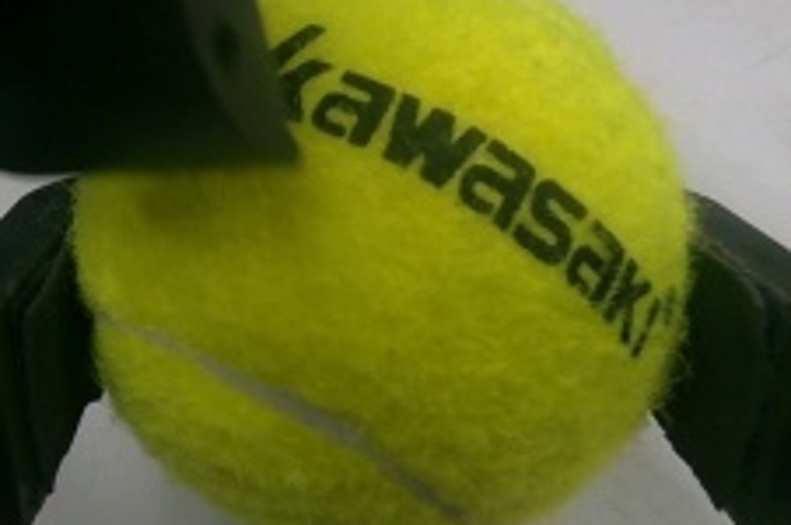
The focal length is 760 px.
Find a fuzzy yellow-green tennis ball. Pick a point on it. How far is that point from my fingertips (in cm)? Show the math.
Where the fingertips would meet: at (356, 250), depth ≈ 11.2 cm
Fuzzy yellow-green tennis ball: at (386, 309), depth ≈ 5.0 cm
Forward = object depth - fingertip depth = 5.0 - 11.2 = -6.2 cm
Right of the fingertips ≈ -0.3 cm
Down from the fingertips ≈ 0.0 cm
Total distance = √(forward² + right² + down²) = √((-6.2)² + (-0.3)² + 0.0²) = 6.2 cm
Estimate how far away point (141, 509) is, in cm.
13.4
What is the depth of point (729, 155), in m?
0.20
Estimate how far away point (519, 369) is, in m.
0.05
